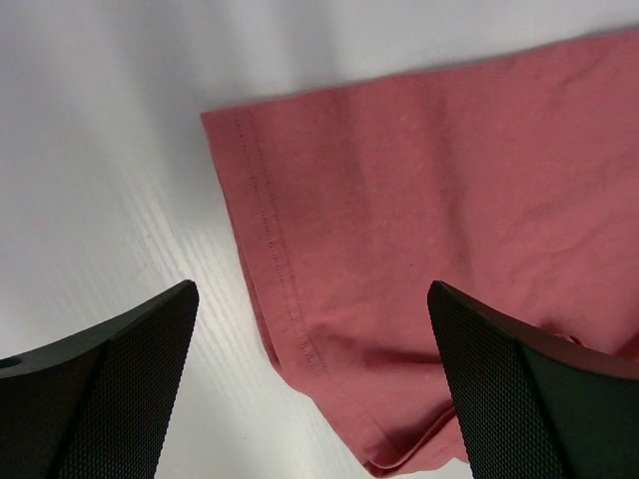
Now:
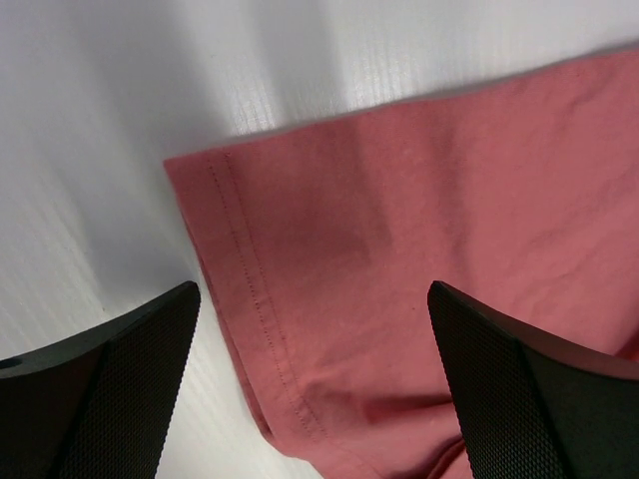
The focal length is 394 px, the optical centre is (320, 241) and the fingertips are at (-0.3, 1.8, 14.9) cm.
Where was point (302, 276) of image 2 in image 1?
[310, 223]
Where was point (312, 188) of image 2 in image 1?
[319, 145]
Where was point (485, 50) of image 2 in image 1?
[475, 30]
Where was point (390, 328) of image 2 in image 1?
[390, 281]
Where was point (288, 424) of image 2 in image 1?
[293, 356]
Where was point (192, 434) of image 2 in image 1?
[212, 357]
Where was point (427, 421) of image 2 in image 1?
[422, 375]
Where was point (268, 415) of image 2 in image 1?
[276, 346]
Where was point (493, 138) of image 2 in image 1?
[485, 110]
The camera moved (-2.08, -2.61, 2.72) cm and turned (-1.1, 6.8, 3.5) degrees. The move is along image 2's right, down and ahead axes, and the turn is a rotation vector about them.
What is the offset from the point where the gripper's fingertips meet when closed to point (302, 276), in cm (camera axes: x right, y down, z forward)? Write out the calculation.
Same point in image 1: (310, 223)
Lens distortion: small
Corrected for the turn = (310, 223) rotated by (1.1, -6.8, -3.5) degrees = (262, 217)
Disparity in y = 217 - 276 = -59 px
Pixels from centre = 217 - 241 = -24 px
Depth = (focal length × move down - pixels from centre × move ahead) / disparity = (394 × (-2.61) - (-24) × 2.72) / (-59) = (-1028.34 - (-65.28)) / (-59) = -963.06 / (-59) = 16.3 cm
Right of the camera = (x - centre x) × depth / focal length = (302 - 320) × 16.3 / 394 = -0.7 cm
Down from the camera = (y - centre y) × depth / focal length = (276 - 241) × 16.3 / 394 = 1.4 cm
From the fingertips = (right, down, depth) - fingertips = (-0.7, 1.4, 16.3) - (-0.3, 1.8, 14.9) = (-0.4, -0.4, 1.4) cm
Is that point where the fingertips would close? maybe
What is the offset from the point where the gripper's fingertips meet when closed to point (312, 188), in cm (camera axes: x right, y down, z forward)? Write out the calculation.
Same point in image 1: (319, 145)
Lens distortion: small
Corrected for the turn = (319, 145) rotated by (1.1, -6.8, -3.5) degrees = (266, 138)
Disparity in y = 138 - 188 = -50 px
Pixels from centre = 138 - 241 = -103 px
Depth = (focal length × move down - pixels from centre × move ahead) / disparity = (394 × (-2.61) - (-103) × 2.72) / (-50) = (-1028.34 - (-280.16)) / (-50) = -748.18 / (-50) = 15.0 cm
Right of the camera = (x - centre x) × depth / focal length = (312 - 320) × 15.0 / 394 = -0.3 cm
Down from the camera = (y - centre y) × depth / focal length = (188 - 241) × 15.0 / 394 = -2.0 cm
From the fingertips = (right, down, depth) - fingertips = (-0.3, -2.0, 15.0) - (-0.3, 1.8, 14.9) = (0.0, -3.8, 0.1) cm
Is that point where the fingertips would close? no
